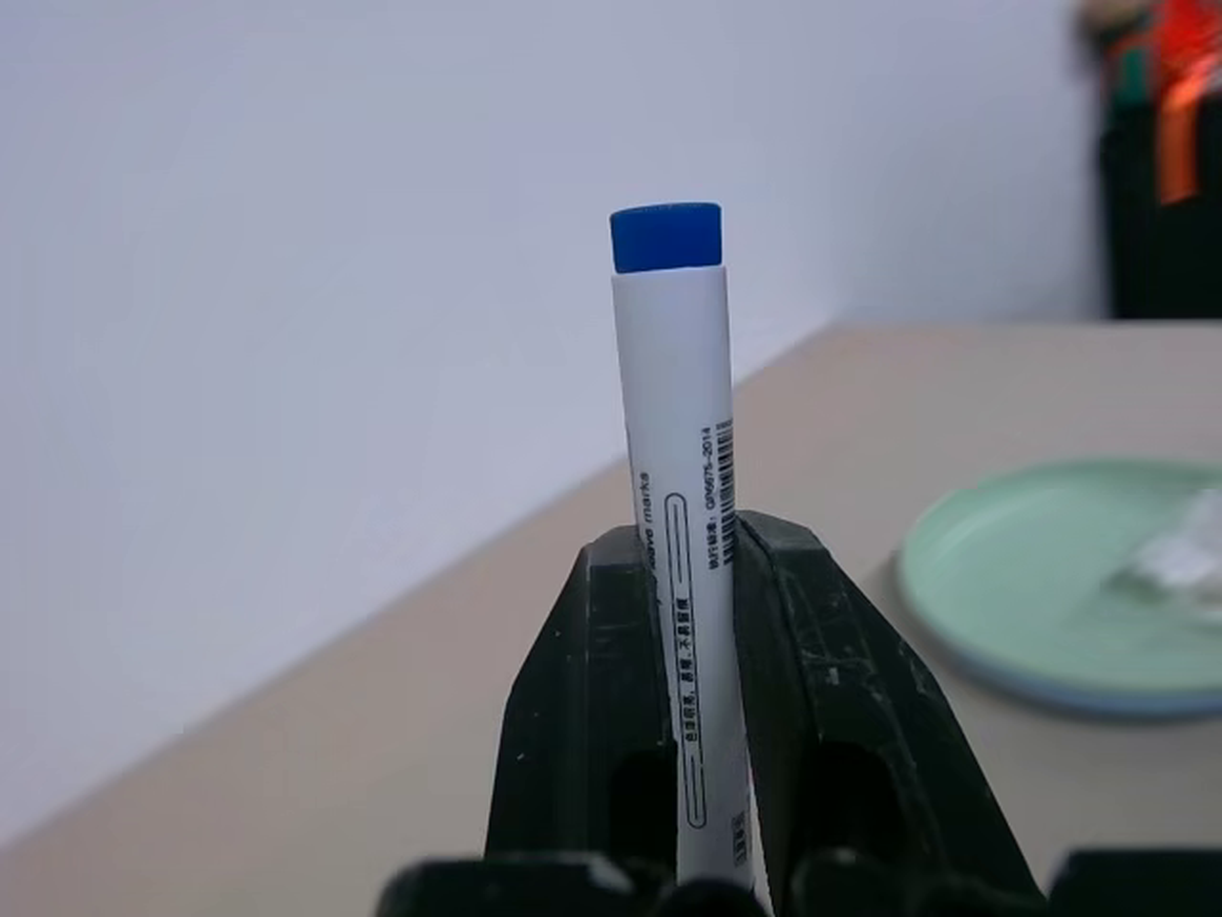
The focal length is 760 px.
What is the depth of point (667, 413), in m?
0.085
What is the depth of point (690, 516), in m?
0.087
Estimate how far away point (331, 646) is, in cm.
57.0
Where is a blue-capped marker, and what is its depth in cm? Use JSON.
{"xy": [669, 285], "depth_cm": 8.3}
